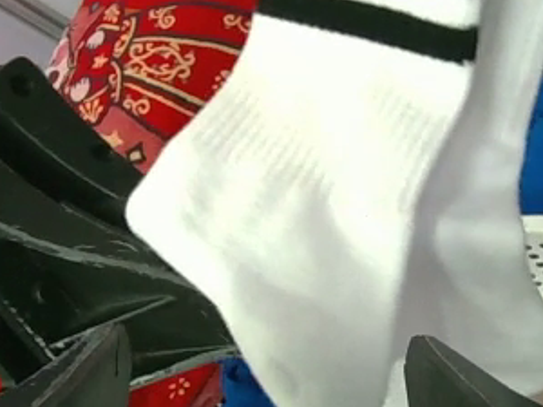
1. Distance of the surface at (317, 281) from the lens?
~18.0 cm
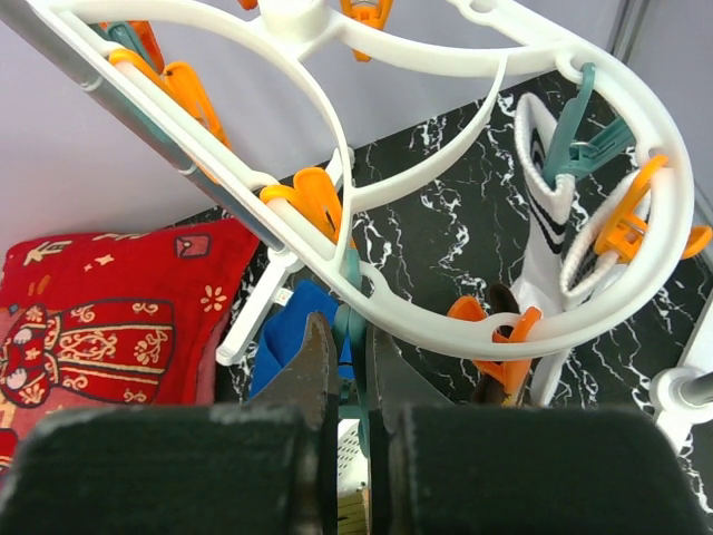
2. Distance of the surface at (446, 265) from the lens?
~59.3 cm
